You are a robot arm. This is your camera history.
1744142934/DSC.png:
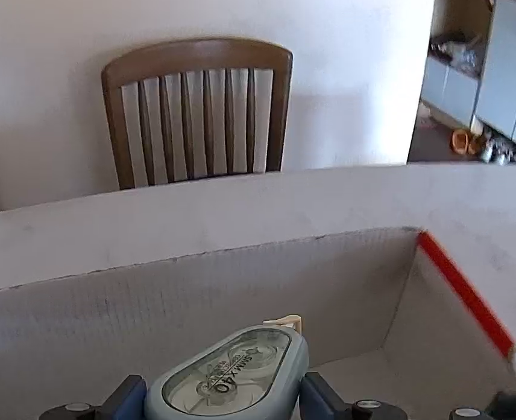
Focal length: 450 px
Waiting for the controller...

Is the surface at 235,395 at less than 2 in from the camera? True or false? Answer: False.
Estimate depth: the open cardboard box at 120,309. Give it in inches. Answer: 8.7
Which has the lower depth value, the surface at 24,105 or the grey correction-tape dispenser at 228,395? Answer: grey correction-tape dispenser at 228,395
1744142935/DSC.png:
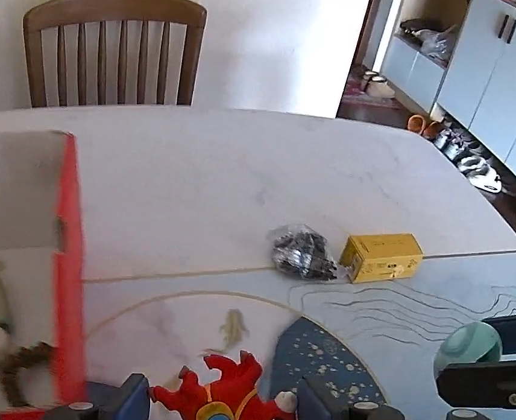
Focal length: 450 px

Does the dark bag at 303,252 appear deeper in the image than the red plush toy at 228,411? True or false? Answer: True.
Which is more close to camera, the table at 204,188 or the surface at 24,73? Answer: table at 204,188
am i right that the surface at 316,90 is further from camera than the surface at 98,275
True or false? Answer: True.
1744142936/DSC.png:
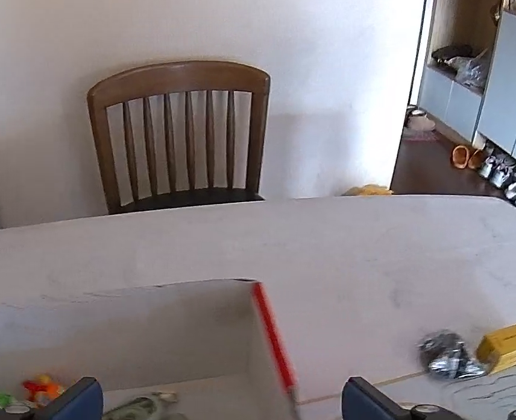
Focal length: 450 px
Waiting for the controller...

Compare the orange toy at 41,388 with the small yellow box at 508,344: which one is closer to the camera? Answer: orange toy
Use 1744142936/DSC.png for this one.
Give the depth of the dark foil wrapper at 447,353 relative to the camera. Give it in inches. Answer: 14.9
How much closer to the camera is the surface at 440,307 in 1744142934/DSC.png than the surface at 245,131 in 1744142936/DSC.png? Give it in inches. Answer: 38.0
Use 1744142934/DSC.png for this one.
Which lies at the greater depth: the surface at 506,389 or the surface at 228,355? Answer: surface at 506,389
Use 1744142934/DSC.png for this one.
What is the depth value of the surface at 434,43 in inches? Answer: 110.8
